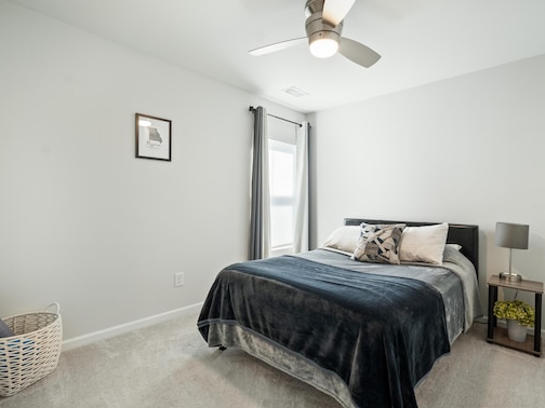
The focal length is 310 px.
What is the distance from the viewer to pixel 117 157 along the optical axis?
2.73m

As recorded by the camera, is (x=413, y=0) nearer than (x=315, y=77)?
Yes

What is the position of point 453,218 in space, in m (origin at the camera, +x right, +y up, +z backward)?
(1.89, -0.15, -3.11)

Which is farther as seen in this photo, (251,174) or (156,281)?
(251,174)

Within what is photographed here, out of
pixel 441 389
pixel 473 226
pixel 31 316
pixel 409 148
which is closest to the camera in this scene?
pixel 441 389

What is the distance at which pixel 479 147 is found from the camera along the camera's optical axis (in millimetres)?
2947

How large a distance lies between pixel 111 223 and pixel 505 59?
379 centimetres

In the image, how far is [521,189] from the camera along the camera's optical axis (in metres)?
2.69

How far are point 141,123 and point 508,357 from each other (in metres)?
3.58

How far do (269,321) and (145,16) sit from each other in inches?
92.0

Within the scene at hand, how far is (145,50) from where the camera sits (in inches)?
111

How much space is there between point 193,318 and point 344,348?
1.95 m

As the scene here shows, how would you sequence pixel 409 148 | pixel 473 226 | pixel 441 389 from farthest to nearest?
pixel 409 148 > pixel 473 226 > pixel 441 389

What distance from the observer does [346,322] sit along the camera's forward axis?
162 centimetres

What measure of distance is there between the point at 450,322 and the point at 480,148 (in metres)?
1.81

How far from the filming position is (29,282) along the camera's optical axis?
7.65ft

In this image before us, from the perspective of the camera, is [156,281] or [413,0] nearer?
[413,0]

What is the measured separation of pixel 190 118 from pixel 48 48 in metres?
1.21

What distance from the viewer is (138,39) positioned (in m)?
2.63

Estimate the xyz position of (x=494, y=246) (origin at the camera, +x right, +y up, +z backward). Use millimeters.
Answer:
(2121, -406, -2831)

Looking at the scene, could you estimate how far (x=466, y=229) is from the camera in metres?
2.91

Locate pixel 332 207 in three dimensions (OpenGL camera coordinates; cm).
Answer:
(83, -5, -421)

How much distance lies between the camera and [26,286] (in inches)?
91.3
